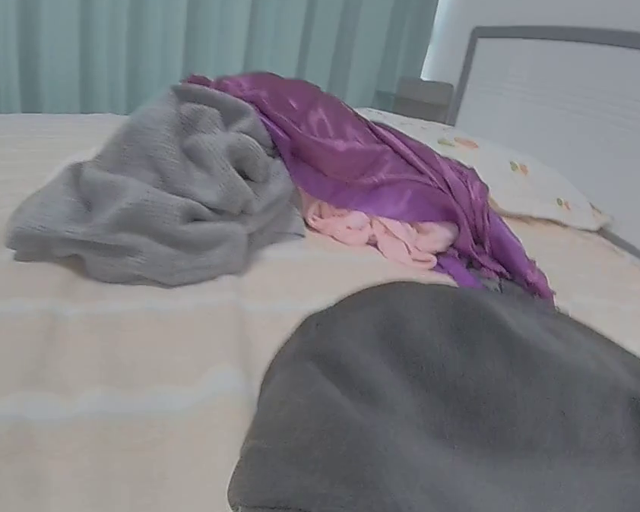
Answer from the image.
Q: Point (365, 255) further away than point (128, 409)? Write 1 for yes and 0 for no.
A: 1
Q: Report the point-to-point distance between point (365, 255) and point (204, 67).
A: 125.7 centimeters
Q: Let me know the depth of point (99, 436).
A: 12.8 centimeters
Q: How far back from the lens is point (476, 216)?
A: 37.5 centimeters
Q: How far is point (531, 292) to point (128, 409)?
A: 36.1 centimeters
Q: Does point (172, 431) lie beyond 9 centimeters of the camera? Write 1 for yes and 0 for no.
A: 1
Q: how far away is point (204, 67) from the camera in this shot
A: 132.9 centimeters
